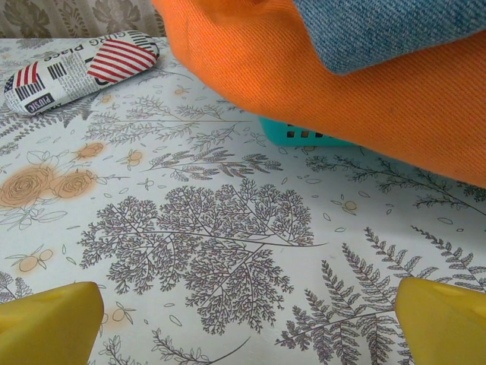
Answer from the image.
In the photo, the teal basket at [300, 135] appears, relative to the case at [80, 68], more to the right.
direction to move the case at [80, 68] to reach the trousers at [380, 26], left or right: right
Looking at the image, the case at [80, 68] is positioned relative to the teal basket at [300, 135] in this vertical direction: up.
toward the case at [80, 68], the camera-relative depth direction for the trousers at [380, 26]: farther
